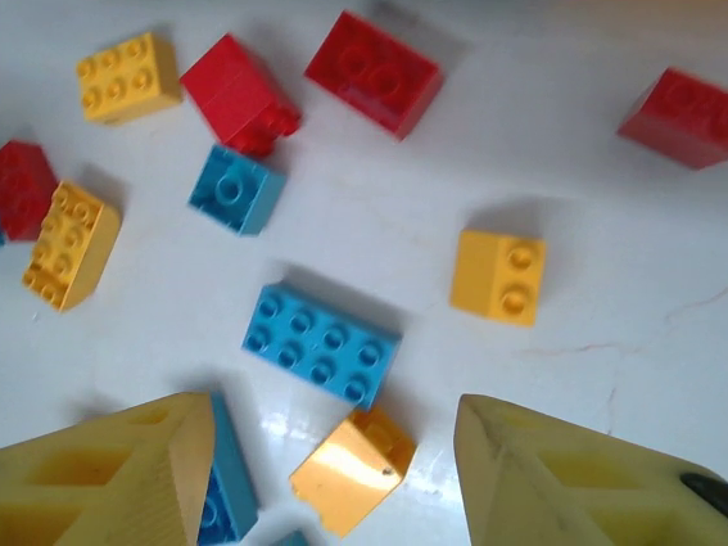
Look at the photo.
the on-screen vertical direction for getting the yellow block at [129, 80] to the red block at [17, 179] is down
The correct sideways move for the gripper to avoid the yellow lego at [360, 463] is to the left.
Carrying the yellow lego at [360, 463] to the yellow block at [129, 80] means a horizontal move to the left in the frame.
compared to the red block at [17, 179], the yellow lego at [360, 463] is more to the right in this shot.
